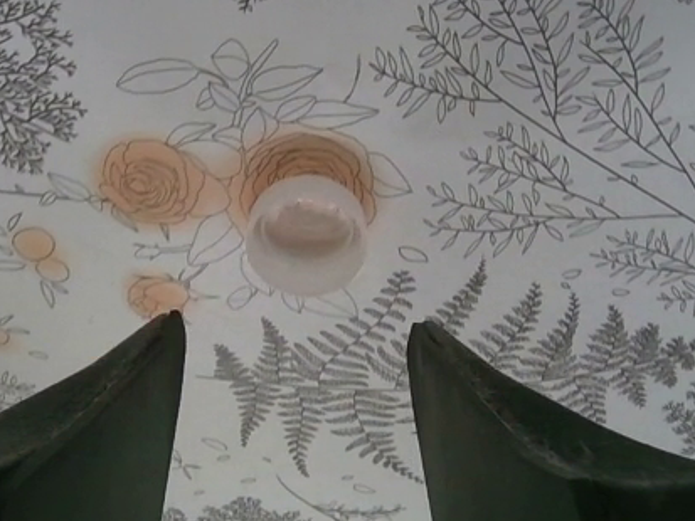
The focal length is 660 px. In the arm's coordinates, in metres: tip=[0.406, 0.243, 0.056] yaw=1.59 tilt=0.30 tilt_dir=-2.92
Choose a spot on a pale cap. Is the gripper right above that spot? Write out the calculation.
Pale cap: pixel (303, 232)
Going straight down, the gripper lands at: (306, 236)
Offset right in the picture ≈ -0.001 m
Offset up in the picture ≈ 0.001 m
Picture right, in the arm's axes = (cos(yaw), sin(yaw)) = (cos(1.59), sin(1.59)) = (-0.019, 1.000)
Picture up, in the arm's axes = (-sin(yaw), cos(yaw)) = (-1.000, -0.019)
Move = offset right × picture right + offset up × picture up = -0.001 × (-0.019, 1.000) + 0.001 × (-1.000, -0.019) = (-0.001, -0.001) m
Goal = tip + move = (0.406, 0.243) + (-0.001, -0.001) = (0.405, 0.242) m
Length of the move = √((-0.001)² + (-0.001)²) = 0.001 m
Lined up (within 0.02 m)? 0.001 < 0.02, so yes
